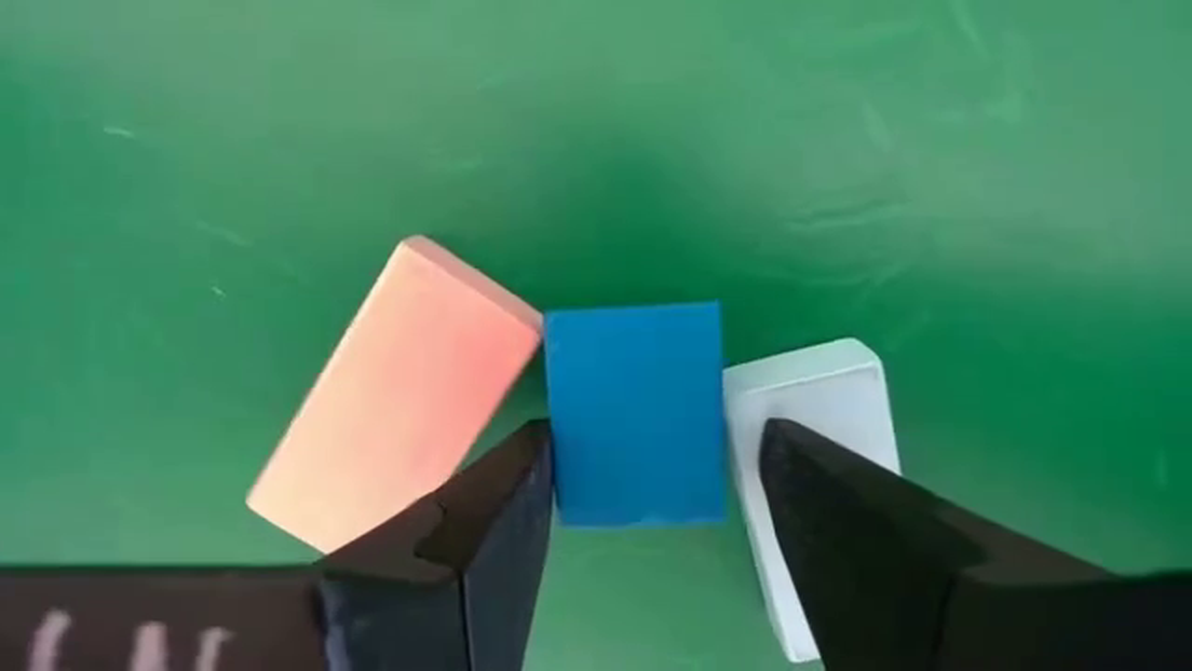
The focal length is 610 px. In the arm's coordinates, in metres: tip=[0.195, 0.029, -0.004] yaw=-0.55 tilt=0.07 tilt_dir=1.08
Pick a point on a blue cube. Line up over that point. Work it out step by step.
Blue cube: at (636, 360)
Going straight down, the gripper lands at: (656, 445)
Gap right in the picture ~ -0.004 m
Gap up in the picture ~ 0.020 m
Picture right, in the arm's axes = (cos(yaw), sin(yaw)) = (cos(-0.55), sin(-0.55)) = (0.853, -0.523)
Picture up, in the arm's axes = (-sin(yaw), cos(yaw)) = (0.523, 0.853)
Move = gap right * picture right + gap up * picture up = -0.004 * (0.853, -0.523) + 0.020 * (0.523, 0.853) = (0.007, 0.019) m
Target = tip + move = (0.195, 0.029) + (0.007, 0.019) = (0.202, 0.048) m
Distance to move = sqrt(0.007**2 + 0.019**2) = 0.02025 m
Lined up before moving (within 0.02 m)? 0.02025 >= 0.02, so no
